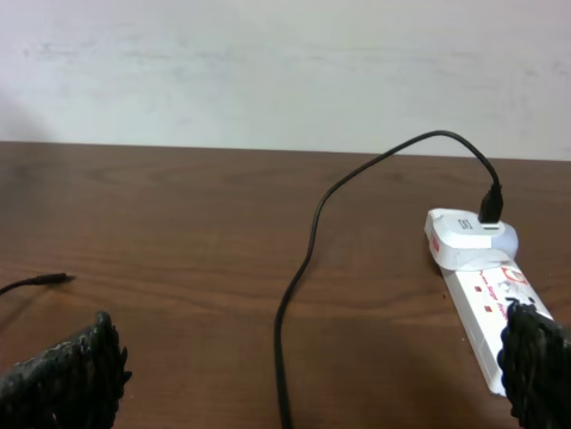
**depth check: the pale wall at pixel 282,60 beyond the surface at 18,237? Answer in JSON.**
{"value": true}

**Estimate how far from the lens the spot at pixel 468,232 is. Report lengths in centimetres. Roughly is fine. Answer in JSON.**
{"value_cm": 32}

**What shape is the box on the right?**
The box is a long rectangular shape.

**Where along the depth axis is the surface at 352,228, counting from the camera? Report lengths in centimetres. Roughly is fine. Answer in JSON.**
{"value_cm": 43}

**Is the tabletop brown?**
Yes, the tabletop is brown.

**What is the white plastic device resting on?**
a white box with red print

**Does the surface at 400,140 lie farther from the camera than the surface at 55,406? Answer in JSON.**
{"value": true}

